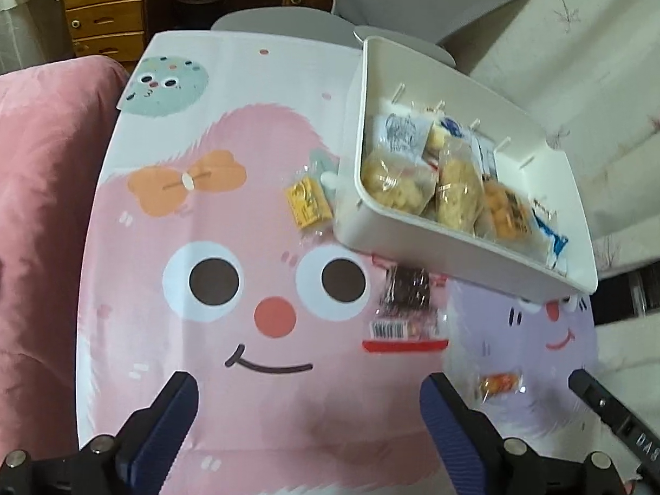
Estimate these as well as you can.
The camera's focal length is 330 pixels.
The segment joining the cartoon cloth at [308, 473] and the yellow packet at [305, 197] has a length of 23.4 cm.
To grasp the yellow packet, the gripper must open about 3.2 cm.
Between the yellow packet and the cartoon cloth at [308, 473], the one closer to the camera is the cartoon cloth.
